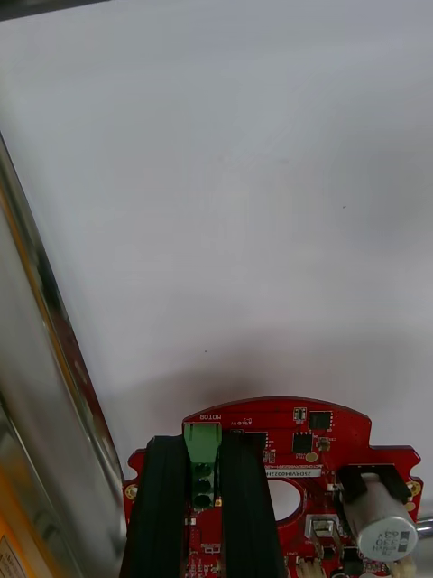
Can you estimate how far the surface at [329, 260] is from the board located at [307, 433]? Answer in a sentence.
The straight-line distance between the board located at [307, 433] and the surface at [329, 260] is 0.055 m.
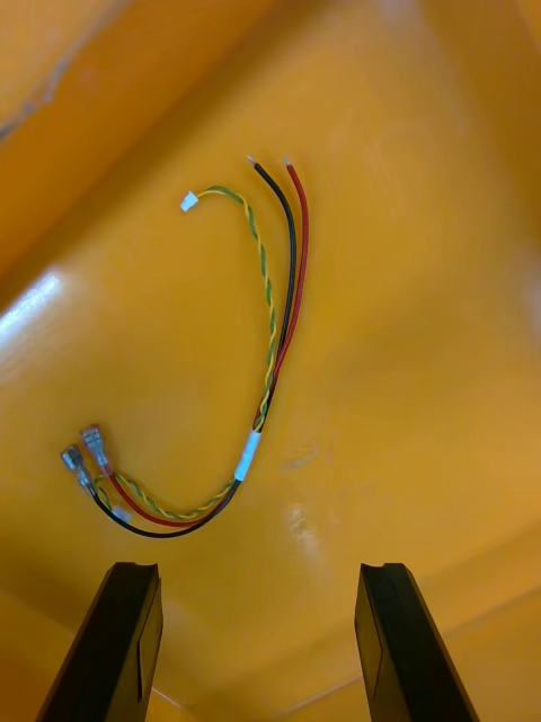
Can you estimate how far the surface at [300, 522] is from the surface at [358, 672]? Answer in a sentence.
The straight-line distance between the surface at [358, 672] and the surface at [300, 522] is 0.113 m.
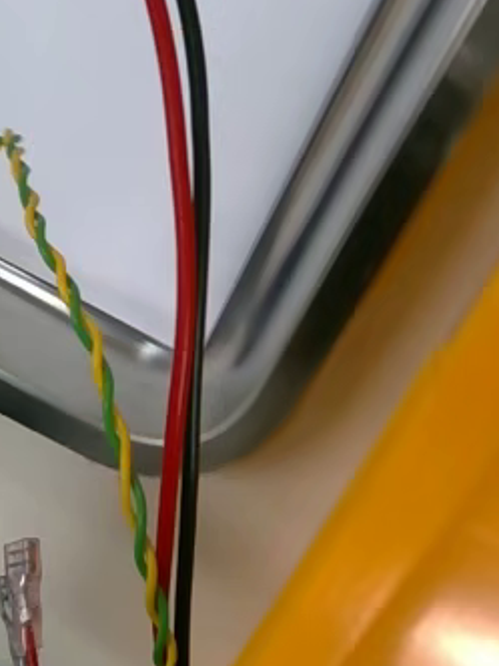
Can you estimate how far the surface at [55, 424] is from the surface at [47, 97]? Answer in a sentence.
The straight-line distance between the surface at [47, 97] and the surface at [55, 424] is 0.078 m.
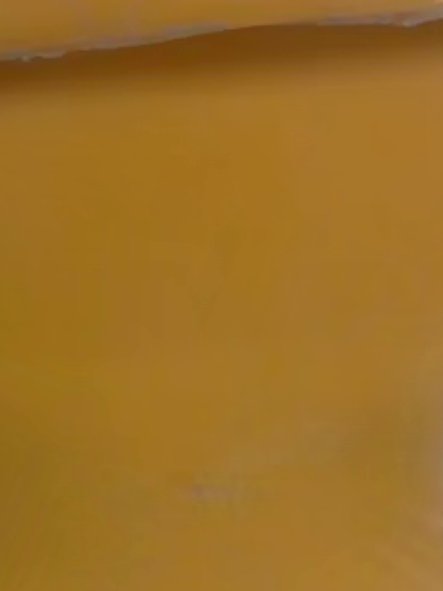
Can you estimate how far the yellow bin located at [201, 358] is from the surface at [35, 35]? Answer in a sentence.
The straight-line distance between the surface at [35, 35] and the yellow bin located at [201, 358] is 0.112 m.
